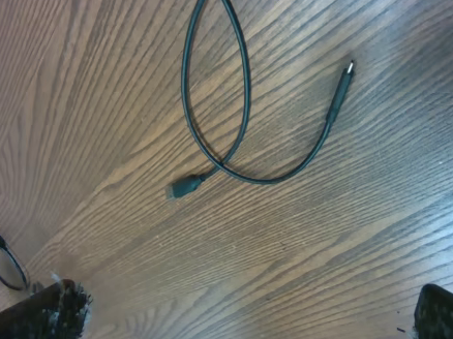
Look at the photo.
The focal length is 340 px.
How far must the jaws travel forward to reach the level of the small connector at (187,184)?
20.9 centimetres

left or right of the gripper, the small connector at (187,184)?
Left

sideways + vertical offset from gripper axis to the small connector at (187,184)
Left by 6.3 centimetres; down by 6.4 centimetres

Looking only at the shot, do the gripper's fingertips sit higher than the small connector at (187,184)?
No

